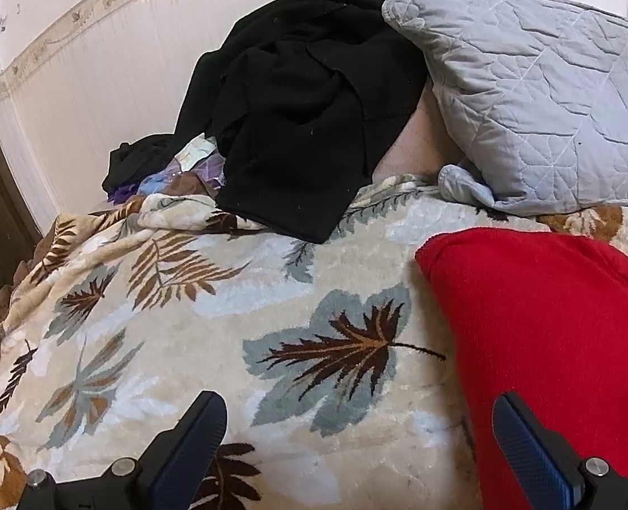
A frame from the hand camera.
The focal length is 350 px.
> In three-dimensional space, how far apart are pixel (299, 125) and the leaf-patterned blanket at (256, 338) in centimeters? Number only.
27.4
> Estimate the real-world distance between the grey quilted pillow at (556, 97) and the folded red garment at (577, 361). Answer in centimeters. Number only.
33.7
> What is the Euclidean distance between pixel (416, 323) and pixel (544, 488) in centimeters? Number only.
20.8
